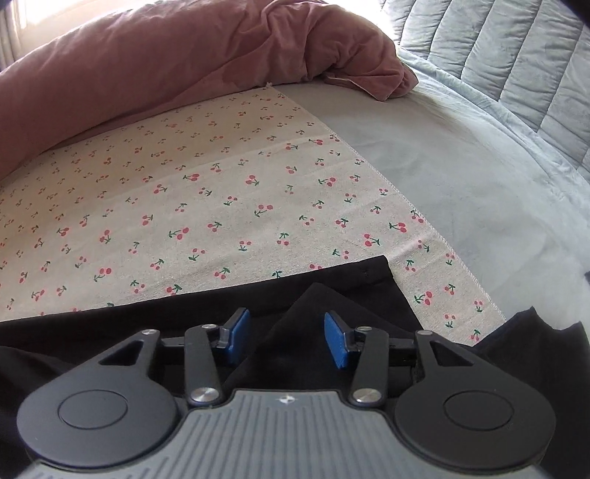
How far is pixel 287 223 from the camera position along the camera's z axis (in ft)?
0.770

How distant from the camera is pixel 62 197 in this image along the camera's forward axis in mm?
245

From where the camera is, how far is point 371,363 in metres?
0.071

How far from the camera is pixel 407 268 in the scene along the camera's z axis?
21.2 centimetres

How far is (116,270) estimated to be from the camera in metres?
0.194

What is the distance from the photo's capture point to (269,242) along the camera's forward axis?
8.75 inches

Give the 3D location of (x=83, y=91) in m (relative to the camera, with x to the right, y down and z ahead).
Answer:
(-0.297, -0.236, 0.266)

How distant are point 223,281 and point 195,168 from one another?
0.147 metres

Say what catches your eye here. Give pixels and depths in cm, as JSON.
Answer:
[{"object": "pale grey-blue plush sheet", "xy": [461, 177], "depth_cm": 30.5}]

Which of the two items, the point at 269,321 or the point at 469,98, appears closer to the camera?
the point at 269,321

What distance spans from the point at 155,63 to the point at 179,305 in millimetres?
376

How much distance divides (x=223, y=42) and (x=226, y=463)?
19.80 inches

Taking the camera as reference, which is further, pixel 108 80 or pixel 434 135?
pixel 434 135

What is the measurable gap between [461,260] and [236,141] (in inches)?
11.06

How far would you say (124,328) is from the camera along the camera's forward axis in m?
0.157

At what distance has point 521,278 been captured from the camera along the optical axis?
0.212 m

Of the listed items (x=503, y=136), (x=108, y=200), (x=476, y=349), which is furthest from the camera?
(x=503, y=136)

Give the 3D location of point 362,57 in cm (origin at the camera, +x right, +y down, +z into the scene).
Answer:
(14.3, -36.8, 40.9)
